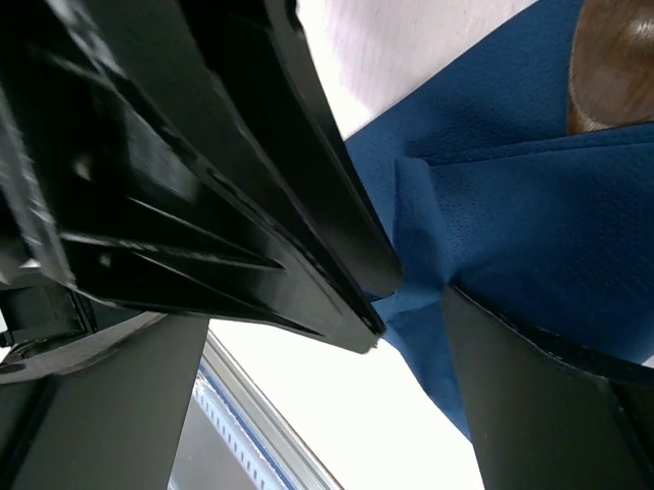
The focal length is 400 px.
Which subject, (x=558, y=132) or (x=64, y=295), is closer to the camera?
(x=558, y=132)

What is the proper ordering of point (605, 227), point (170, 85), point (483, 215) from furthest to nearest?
1. point (483, 215)
2. point (605, 227)
3. point (170, 85)

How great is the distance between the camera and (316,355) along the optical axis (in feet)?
0.834

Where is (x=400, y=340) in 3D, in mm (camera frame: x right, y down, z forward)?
(34, 47, 195)

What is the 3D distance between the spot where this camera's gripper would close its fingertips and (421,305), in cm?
5.8

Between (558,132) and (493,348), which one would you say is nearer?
(493,348)

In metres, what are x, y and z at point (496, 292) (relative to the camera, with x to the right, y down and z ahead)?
(0.065, 0.018, 0.156)

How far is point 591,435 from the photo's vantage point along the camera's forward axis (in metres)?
0.065

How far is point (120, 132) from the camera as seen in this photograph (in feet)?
0.270

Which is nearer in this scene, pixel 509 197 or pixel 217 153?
pixel 217 153

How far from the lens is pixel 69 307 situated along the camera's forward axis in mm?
378

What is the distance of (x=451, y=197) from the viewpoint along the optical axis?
158 mm

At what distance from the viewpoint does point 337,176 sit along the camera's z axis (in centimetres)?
9.9

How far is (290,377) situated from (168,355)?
18.6 cm

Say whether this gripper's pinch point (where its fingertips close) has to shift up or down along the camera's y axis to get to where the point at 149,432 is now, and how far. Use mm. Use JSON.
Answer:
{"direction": "down", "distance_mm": 30}

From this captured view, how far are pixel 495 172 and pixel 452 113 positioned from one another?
0.029 meters

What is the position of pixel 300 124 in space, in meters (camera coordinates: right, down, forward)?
(-0.007, -0.029, 0.093)

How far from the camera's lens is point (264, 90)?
8.7 cm

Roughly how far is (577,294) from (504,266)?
0.026 m

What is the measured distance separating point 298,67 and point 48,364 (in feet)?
0.282

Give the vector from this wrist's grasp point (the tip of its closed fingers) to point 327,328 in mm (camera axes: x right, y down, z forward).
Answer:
(0, 3, -49)

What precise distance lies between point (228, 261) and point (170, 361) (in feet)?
0.127

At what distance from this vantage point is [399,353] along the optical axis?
0.205m

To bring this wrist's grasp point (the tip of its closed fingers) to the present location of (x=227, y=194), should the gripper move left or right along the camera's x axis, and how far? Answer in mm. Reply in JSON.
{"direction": "left", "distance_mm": 21}

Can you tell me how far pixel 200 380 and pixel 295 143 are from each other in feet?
1.231

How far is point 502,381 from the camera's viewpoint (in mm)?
99

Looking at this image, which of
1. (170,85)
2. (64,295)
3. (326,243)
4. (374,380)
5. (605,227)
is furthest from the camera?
(64,295)
